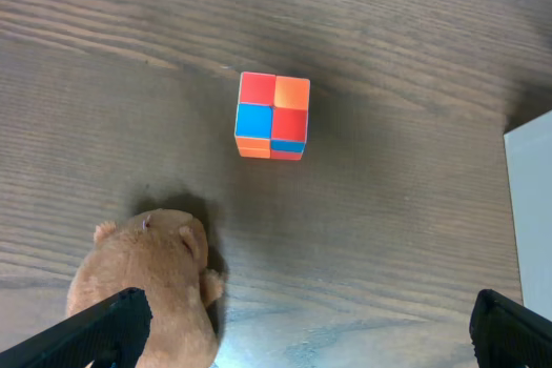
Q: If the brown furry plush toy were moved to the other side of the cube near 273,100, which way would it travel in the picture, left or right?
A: right
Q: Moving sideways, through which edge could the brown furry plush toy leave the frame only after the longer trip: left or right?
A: right
